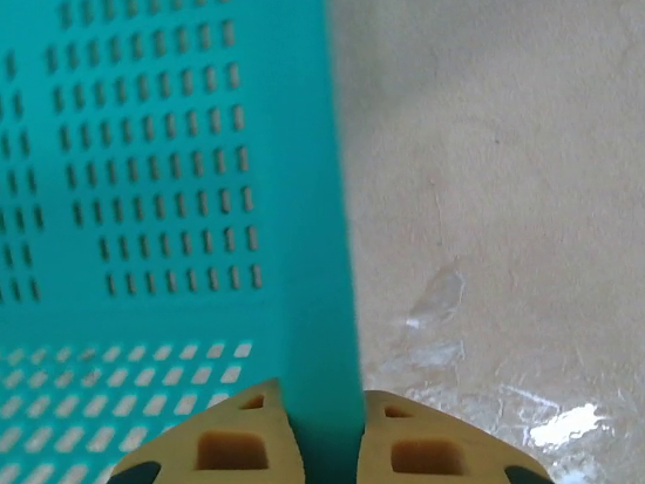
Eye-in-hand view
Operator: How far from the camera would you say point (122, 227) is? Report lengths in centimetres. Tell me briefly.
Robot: Point (122, 227) sits 16.5 cm from the camera.
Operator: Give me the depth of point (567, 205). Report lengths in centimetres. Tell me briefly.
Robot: The estimated depth of point (567, 205) from the camera is 16.1 cm.
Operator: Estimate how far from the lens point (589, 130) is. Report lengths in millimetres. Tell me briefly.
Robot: The distance between the lens and point (589, 130) is 156 mm.
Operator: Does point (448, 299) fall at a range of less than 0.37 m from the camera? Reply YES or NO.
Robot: YES
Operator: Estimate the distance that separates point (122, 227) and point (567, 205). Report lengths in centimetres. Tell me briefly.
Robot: The distance from point (122, 227) to point (567, 205) is 15.8 cm.
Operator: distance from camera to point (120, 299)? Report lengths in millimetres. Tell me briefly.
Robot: The distance from the camera to point (120, 299) is 168 mm.
